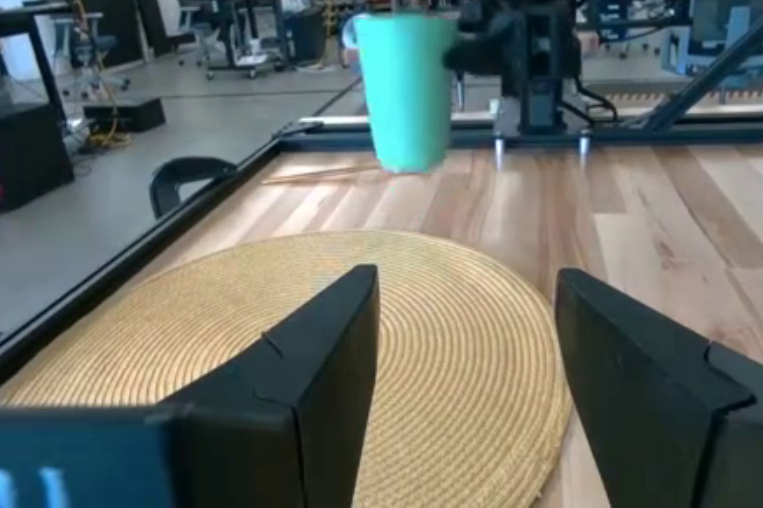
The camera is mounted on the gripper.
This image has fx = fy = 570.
(1) Relative to the hand, does the cup at <409, 88> fall on the left or right?
Solution: Left
(2) What would it take, sideways and vertically, for the arm to point at the placemat at <440, 351>? No need to be exact. Write numbers in words.
Solution: Left by zero inches / down by six inches
(3) How far to go forward till I'm level with the placemat at <440, 351>? No need to be exact. Write numbers in words.
Solution: Eight inches
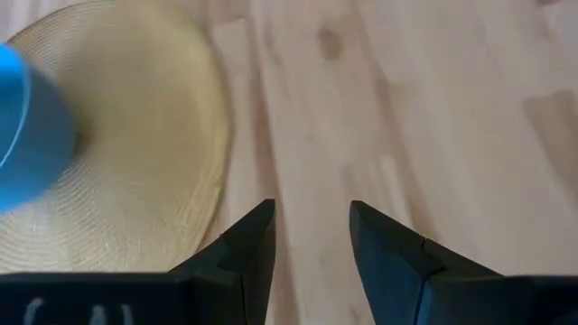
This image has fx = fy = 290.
(4) Relative to the hand, does the round woven placemat at <136, 154> fall on the left or right?
Solution: Left
(5) How far to go forward till I'm level with the round woven placemat at <136, 154>? No need to be exact. Write numbers in words.
Solution: Six inches
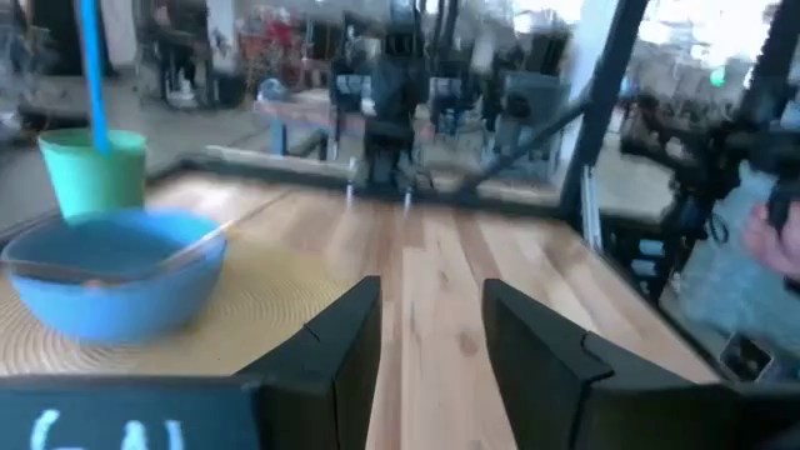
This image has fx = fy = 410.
(6) Relative to the hand, does the blue utensil at <90, 75> fall on the left or right?
Solution: Left
(7) How far to go forward till I'm level with the green cup at <94, 169>? No need to be exact. Write numbers in words.
Solution: Eleven inches
